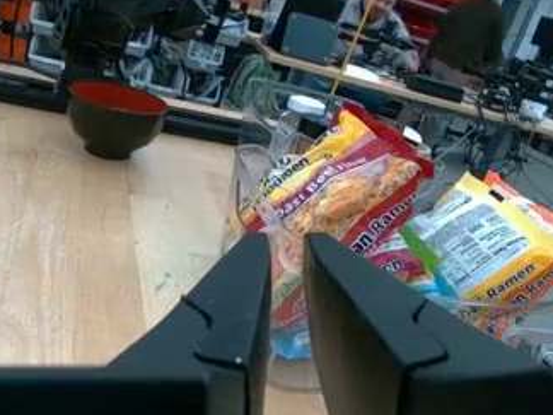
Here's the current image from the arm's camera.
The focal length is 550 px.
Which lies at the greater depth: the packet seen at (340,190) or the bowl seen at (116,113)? As for the packet seen at (340,190) and the bowl seen at (116,113), the farther away is the bowl.
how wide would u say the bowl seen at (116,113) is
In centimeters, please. The width across the bowl seen at (116,113) works out to 10.2 cm.
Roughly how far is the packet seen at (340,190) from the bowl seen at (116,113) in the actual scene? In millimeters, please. The packet seen at (340,190) and the bowl seen at (116,113) are 311 mm apart.
